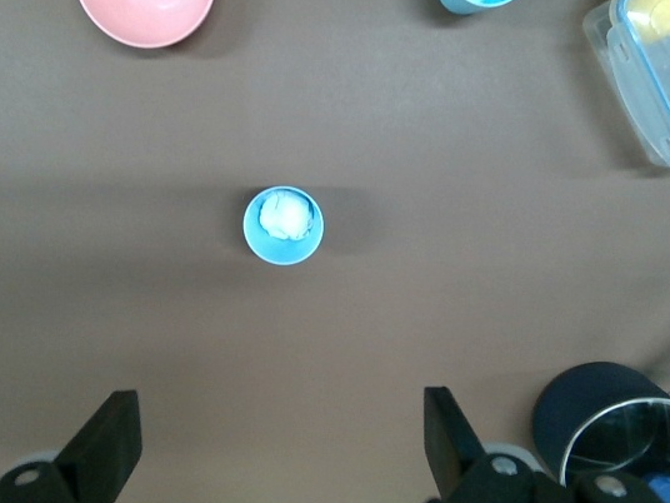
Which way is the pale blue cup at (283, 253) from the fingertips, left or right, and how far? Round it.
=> left by 2 cm
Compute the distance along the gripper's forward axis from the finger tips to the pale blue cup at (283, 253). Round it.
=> about 35 cm
